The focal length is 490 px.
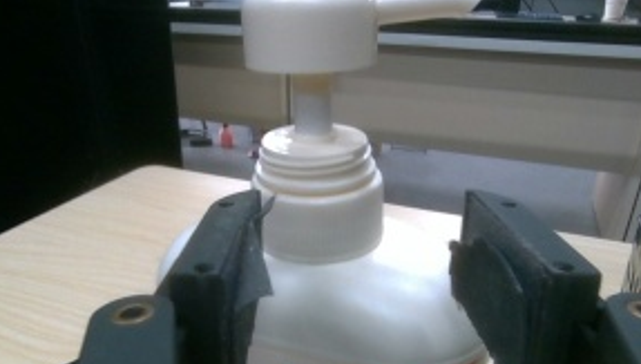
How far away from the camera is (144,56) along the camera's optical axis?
4.483 feet

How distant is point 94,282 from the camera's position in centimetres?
43.1

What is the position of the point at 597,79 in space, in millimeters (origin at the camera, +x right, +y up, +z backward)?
(772, 286, -1356)

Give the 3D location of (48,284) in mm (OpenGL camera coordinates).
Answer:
(-243, -92, -429)

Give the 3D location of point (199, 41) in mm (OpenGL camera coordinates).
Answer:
(-462, 539, -1873)

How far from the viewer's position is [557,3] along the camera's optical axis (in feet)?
5.971

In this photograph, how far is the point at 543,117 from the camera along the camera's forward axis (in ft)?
4.745

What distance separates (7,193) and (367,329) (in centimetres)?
145.1

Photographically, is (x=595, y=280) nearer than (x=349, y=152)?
Yes

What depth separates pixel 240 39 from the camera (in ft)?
5.880

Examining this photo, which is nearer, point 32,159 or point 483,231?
point 483,231

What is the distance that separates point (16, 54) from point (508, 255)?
4.805ft

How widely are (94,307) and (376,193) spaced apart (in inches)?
13.88

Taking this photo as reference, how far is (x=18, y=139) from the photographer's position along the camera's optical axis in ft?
4.243

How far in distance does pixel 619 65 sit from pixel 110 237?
137.1 centimetres

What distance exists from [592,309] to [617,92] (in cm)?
152.0

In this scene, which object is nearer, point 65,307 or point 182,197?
point 65,307

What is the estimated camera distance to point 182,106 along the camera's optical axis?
203.9 cm

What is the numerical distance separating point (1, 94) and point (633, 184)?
1788 mm

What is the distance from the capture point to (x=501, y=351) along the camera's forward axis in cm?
8.3

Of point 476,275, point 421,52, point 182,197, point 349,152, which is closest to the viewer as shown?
point 476,275

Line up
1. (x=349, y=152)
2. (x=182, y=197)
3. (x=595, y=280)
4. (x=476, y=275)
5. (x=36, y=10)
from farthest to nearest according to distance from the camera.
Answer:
(x=36, y=10), (x=182, y=197), (x=349, y=152), (x=476, y=275), (x=595, y=280)

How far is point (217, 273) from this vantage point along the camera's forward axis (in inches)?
2.75
